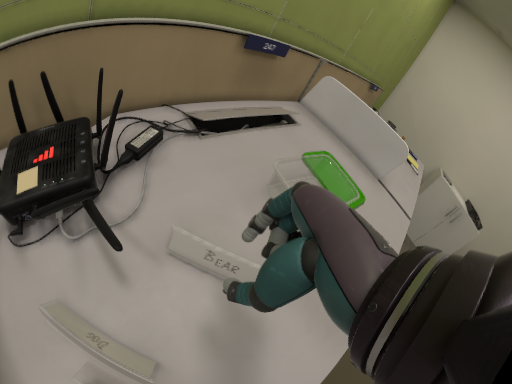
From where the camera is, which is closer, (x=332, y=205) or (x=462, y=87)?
(x=332, y=205)

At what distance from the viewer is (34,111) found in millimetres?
257

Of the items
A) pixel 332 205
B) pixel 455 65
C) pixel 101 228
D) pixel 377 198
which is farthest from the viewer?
pixel 455 65

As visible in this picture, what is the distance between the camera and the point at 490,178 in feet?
4.060

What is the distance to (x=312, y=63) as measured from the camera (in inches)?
29.79

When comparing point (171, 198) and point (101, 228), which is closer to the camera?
point (101, 228)

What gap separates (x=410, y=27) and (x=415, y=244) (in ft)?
7.042

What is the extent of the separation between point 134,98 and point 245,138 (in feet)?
1.082

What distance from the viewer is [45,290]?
169 millimetres

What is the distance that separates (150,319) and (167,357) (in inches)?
2.35

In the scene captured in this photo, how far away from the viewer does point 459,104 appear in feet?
4.368

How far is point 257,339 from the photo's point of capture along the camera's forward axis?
0.265m

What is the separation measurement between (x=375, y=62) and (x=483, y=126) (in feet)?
5.176

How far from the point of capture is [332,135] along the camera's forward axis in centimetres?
82.6

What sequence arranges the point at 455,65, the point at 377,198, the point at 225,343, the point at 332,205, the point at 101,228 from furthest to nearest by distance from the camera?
1. the point at 455,65
2. the point at 377,198
3. the point at 225,343
4. the point at 101,228
5. the point at 332,205

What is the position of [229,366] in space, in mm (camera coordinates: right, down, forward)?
(-38, 250, 224)

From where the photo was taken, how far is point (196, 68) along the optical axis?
19.64 inches

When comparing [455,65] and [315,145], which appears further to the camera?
[455,65]

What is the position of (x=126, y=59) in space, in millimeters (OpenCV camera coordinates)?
(-301, -308, 350)

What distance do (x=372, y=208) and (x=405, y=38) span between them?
5.236 ft

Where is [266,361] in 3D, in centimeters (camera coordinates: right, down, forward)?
(1.6, 25.9, 24.5)

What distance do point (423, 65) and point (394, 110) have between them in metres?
0.693

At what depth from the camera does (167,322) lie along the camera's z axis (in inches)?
9.26
